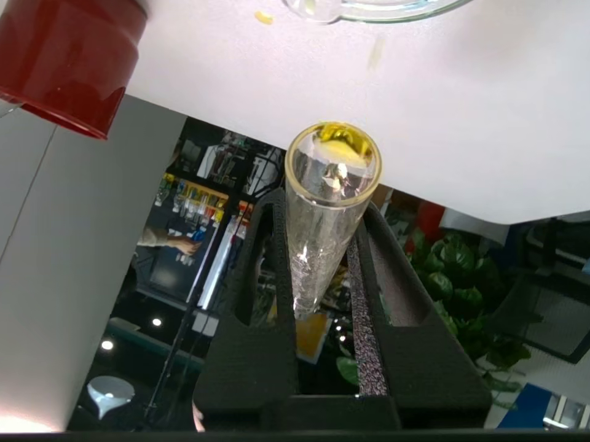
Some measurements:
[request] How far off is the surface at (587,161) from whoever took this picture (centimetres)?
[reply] It's about 24.1 cm away.
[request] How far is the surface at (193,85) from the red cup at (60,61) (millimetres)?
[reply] Approximately 176 mm.
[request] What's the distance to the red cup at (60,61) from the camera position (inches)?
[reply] Around 8.9 in.
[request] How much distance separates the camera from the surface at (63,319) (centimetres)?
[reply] Estimated at 75.0 cm.
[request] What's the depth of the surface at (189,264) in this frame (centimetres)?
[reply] The camera is 434.9 cm from the surface at (189,264).
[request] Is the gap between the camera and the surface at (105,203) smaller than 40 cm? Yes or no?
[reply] no
